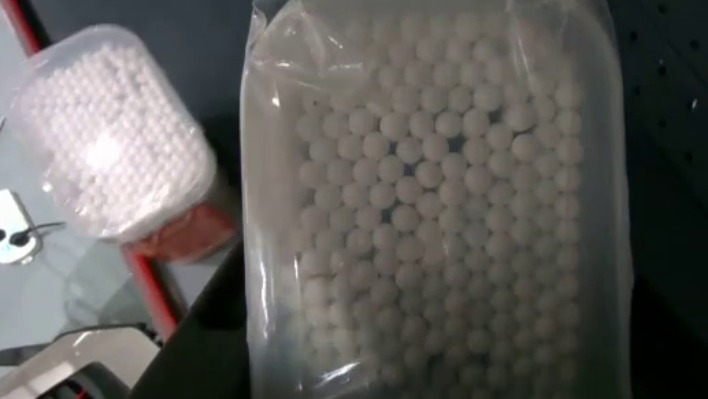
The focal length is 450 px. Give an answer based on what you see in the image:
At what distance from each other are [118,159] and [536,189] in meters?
0.164

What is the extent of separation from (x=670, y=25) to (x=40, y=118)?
1.045 ft

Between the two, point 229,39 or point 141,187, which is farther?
point 229,39

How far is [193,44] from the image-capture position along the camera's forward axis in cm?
30.9

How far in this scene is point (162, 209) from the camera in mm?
182

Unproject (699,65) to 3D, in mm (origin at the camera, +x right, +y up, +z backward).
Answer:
(191, 75, -245)

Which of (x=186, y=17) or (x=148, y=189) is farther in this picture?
(x=186, y=17)

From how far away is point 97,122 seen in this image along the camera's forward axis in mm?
189

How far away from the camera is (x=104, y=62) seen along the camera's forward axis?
0.195 meters

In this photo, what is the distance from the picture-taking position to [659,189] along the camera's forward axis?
0.269 metres

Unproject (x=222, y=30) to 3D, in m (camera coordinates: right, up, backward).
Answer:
(-0.089, 0.113, -0.314)

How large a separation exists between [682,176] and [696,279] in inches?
2.46

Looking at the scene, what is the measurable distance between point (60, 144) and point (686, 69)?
1.035 ft

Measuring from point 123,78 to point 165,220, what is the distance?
0.061 m

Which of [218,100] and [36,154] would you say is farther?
[218,100]

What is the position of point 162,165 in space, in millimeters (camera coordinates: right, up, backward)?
(-76, 13, -184)

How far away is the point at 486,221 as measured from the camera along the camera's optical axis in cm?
8.1

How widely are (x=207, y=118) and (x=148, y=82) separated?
9.8 cm

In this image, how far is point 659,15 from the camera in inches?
10.05

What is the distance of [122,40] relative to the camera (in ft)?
0.654

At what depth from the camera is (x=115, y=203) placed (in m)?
0.181
